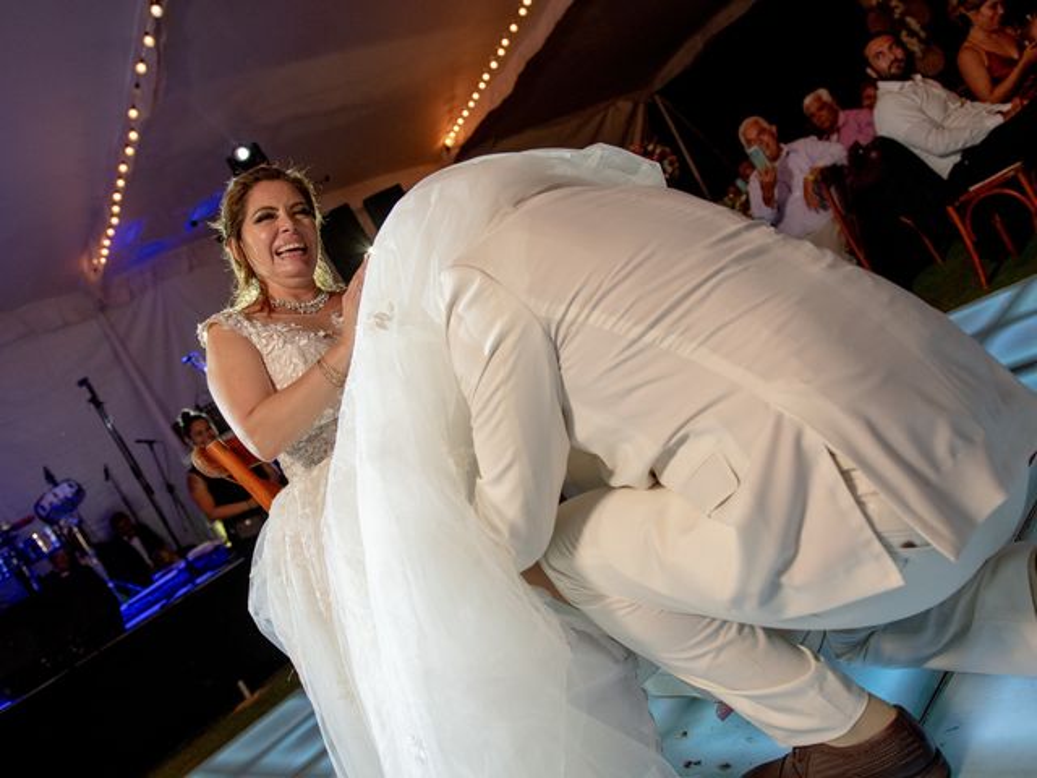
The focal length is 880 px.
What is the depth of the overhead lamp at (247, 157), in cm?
500.0
